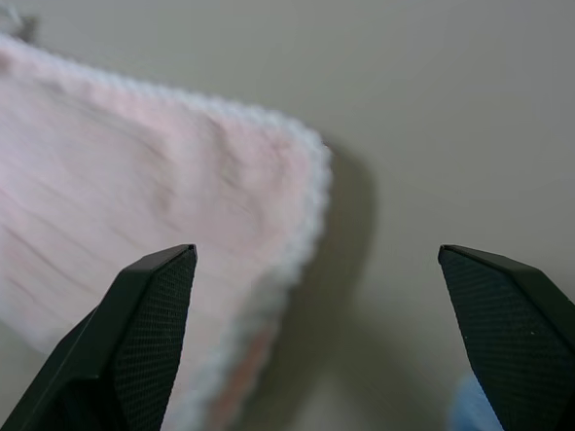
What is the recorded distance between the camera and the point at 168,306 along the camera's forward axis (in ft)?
0.263

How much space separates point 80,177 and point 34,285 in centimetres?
5.2

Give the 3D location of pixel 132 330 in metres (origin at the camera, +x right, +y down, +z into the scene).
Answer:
(-0.025, 0.019, 0.062)

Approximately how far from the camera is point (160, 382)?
0.240ft

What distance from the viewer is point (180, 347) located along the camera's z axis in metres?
0.088

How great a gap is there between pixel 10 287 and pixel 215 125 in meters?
0.113

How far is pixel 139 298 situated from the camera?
6.6 centimetres

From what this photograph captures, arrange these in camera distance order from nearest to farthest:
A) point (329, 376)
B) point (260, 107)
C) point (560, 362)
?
point (560, 362)
point (329, 376)
point (260, 107)

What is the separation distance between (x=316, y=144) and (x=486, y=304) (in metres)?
0.096

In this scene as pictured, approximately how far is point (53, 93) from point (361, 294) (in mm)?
191

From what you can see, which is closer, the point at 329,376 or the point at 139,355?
the point at 139,355

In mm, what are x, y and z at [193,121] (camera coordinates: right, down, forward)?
(-43, -43, 174)

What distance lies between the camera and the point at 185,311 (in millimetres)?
94

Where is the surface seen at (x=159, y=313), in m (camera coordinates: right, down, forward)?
(-0.025, 0.019, 0.074)

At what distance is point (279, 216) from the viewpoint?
5.95 inches

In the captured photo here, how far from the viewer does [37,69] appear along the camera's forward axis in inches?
8.42

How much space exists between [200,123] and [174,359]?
0.116 metres

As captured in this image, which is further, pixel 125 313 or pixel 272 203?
pixel 272 203

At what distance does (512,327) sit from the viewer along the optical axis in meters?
0.073

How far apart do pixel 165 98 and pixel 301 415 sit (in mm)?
151

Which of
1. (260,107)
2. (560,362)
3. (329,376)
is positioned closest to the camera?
(560,362)

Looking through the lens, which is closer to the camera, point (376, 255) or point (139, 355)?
point (139, 355)

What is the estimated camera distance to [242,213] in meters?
0.154
